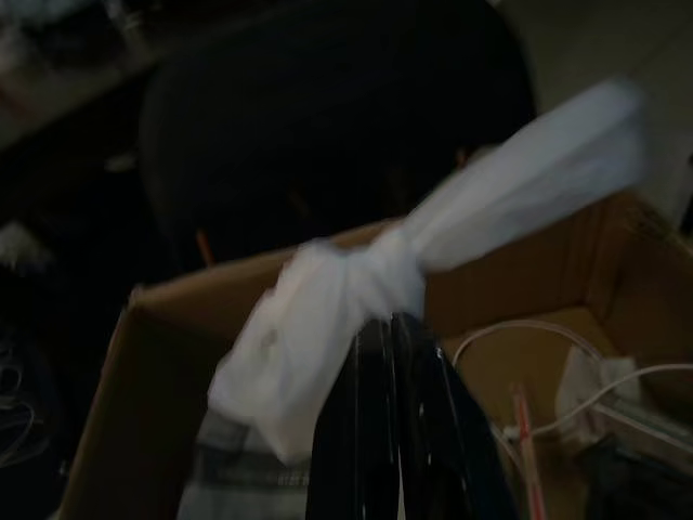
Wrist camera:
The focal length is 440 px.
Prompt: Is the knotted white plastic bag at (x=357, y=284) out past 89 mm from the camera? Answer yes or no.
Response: yes

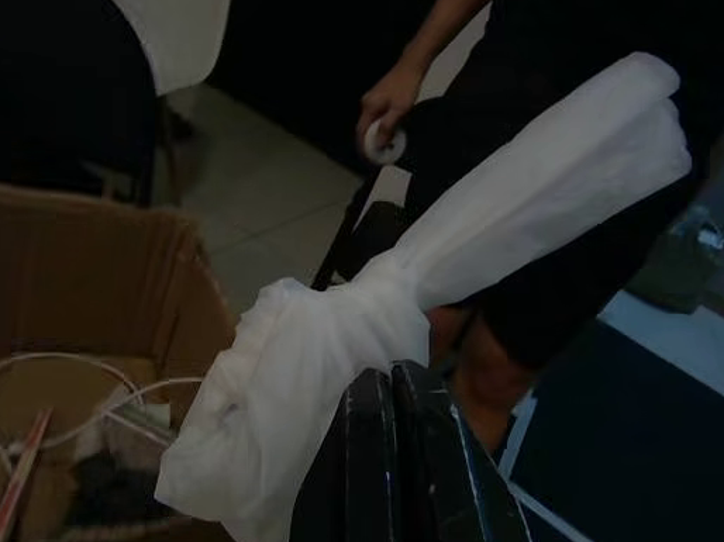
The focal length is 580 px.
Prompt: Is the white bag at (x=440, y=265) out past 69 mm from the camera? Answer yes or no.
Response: yes

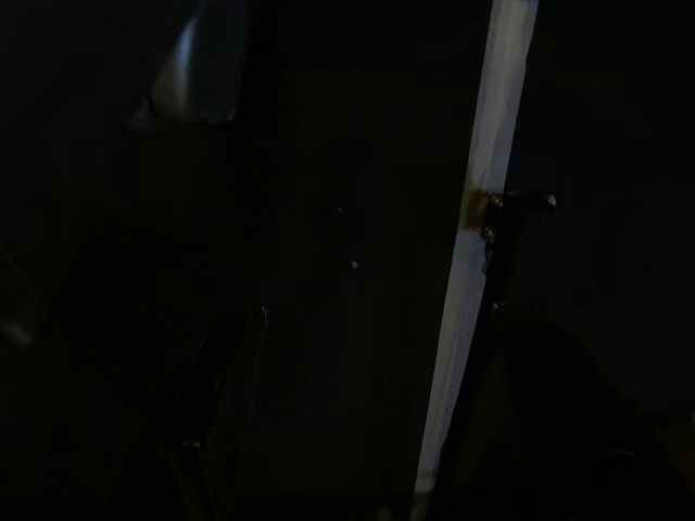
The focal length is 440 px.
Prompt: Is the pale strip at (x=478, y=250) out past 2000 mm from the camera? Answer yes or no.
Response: no

